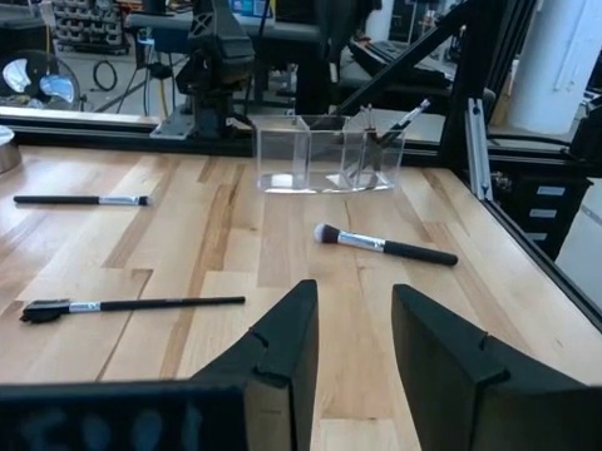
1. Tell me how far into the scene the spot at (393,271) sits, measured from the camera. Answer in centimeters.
37.7 cm
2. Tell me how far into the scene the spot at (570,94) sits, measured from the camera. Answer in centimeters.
382.1 cm
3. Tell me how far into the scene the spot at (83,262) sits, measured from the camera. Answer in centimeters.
35.2 cm
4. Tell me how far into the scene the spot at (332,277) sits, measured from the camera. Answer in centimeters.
36.0 cm
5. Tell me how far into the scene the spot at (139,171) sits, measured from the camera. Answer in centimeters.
54.5 cm
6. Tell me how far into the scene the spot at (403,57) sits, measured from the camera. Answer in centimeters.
57.5 cm
